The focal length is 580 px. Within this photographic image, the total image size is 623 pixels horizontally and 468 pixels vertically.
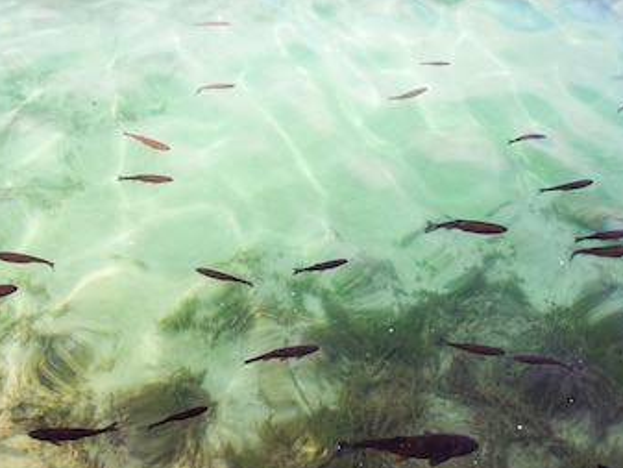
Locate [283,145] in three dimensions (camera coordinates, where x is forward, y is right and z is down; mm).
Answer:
(4734, -240, -724)

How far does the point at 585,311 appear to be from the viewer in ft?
12.5

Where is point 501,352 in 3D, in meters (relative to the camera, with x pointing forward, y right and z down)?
(3.29, 1.03, 0.65)

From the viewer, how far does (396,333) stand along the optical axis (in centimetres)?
359

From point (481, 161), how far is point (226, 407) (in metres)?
2.90

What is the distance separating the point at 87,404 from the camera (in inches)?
119

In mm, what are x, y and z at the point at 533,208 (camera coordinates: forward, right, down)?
(4488, 1636, -193)

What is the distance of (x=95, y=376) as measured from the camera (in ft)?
10.3

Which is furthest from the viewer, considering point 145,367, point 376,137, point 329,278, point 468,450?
point 376,137

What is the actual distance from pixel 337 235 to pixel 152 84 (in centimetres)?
235

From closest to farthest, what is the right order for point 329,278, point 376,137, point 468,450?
point 468,450, point 329,278, point 376,137

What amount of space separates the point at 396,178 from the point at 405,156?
286mm

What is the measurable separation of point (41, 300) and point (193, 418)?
4.22 feet

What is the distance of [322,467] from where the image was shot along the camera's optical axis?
2.86 metres

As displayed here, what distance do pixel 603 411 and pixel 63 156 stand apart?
3.98 meters

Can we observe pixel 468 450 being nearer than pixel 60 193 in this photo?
Yes

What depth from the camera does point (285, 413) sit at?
10.1 feet

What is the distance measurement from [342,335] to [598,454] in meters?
1.42

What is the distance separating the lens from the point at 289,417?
10.1 feet

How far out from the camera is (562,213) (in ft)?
14.7

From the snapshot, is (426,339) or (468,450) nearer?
(468,450)

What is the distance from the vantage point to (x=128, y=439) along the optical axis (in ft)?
9.35

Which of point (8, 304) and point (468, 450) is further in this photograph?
point (8, 304)
